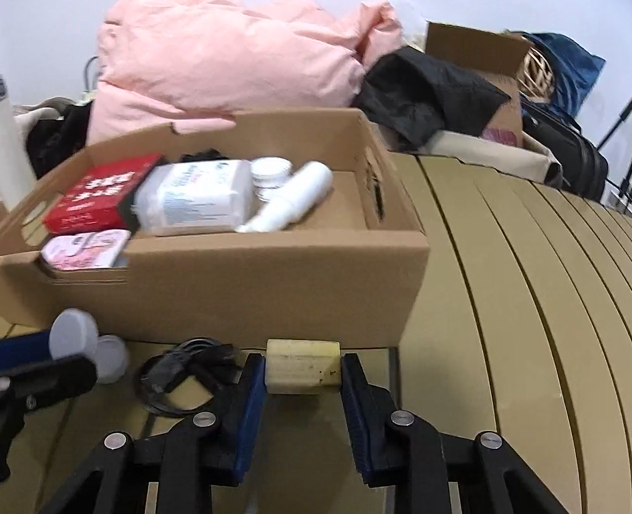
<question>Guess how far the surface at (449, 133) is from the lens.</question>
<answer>36.0 centimetres.</answer>
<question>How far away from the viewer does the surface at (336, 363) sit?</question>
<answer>12.0 centimetres.</answer>
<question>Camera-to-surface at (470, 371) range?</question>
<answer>13.9 centimetres.</answer>
